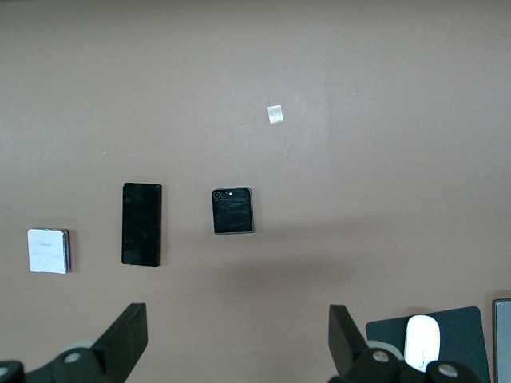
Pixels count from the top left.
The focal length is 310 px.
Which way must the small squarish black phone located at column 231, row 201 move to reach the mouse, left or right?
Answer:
Right.
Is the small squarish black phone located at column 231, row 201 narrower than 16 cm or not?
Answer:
Yes.
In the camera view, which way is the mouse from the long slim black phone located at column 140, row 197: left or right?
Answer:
Right.
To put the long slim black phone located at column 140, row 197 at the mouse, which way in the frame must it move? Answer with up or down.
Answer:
Down.
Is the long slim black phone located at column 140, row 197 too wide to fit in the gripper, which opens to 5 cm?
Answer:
Yes.
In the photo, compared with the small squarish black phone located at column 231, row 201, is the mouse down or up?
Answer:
Down.
